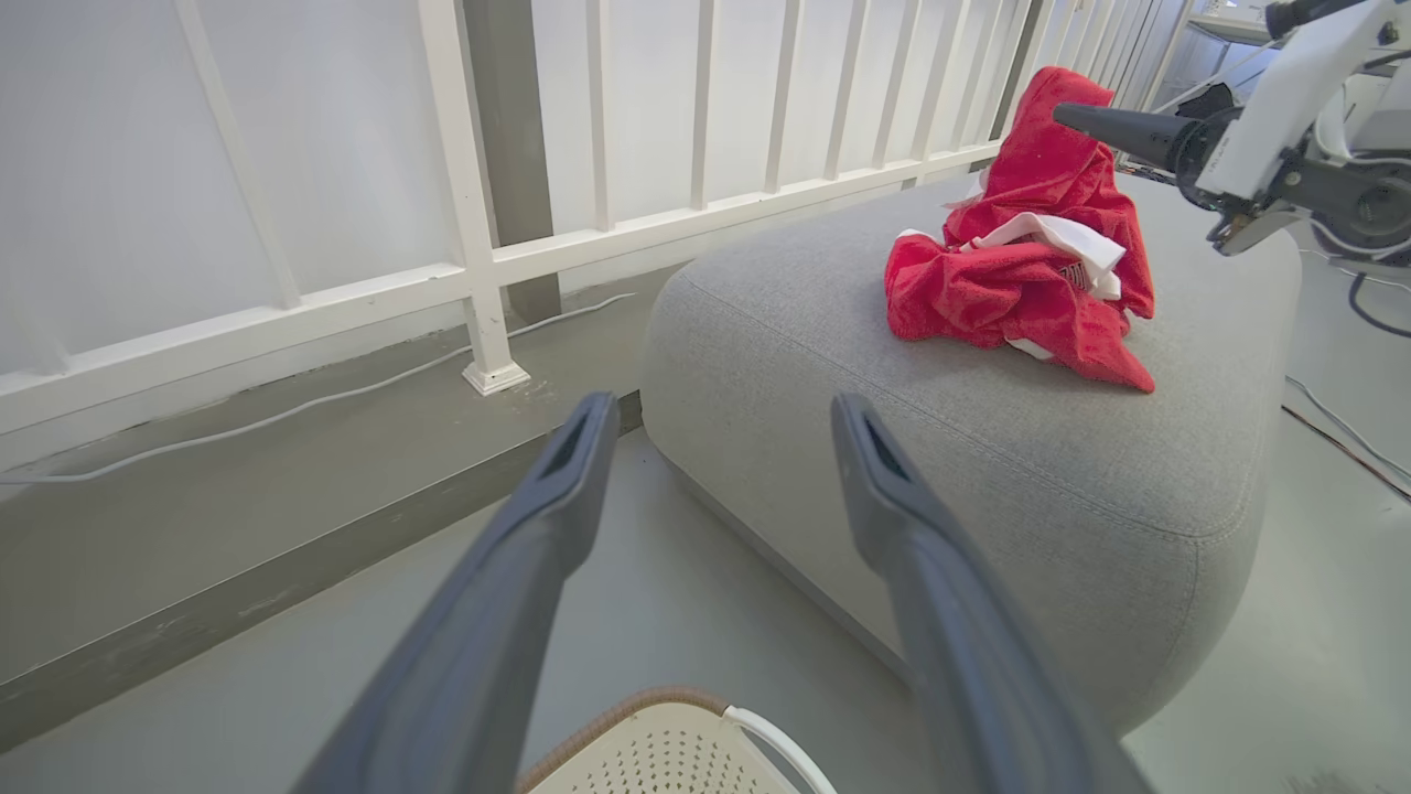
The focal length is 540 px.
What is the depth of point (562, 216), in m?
0.948
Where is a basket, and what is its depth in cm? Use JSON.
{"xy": [668, 746], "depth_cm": 40.4}
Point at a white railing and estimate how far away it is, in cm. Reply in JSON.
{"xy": [482, 271], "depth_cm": 67.9}
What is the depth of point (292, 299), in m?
0.550
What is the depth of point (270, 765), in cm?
43.4
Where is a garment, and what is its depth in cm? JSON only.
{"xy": [987, 296], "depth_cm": 36.2}
